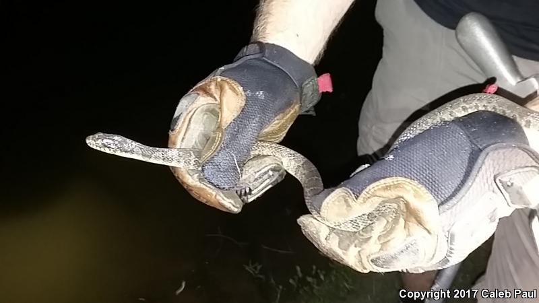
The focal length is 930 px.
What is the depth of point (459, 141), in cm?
78.9
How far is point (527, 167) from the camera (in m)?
0.769
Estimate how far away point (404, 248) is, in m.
0.795
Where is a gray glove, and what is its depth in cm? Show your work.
Pixel: (241, 122)
Edges: (195, 196), (287, 50)
Size in the image = √((287 - 195)² + (196 - 50)²) = 173 px
Physical size ≈ 16.7 cm
Depth = focal length × physical size / size in the image = 930 × 16.7 / 173 = 89.8 cm
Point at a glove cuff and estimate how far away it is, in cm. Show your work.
Pixel: (288, 67)
Edges: (250, 44), (320, 93)
Size in the image = √((320 - 250)² + (93 - 44)²) = 85 px
Physical size ≈ 8.7 cm
Depth = focal length × physical size / size in the image = 930 × 8.7 / 85 = 95.2 cm
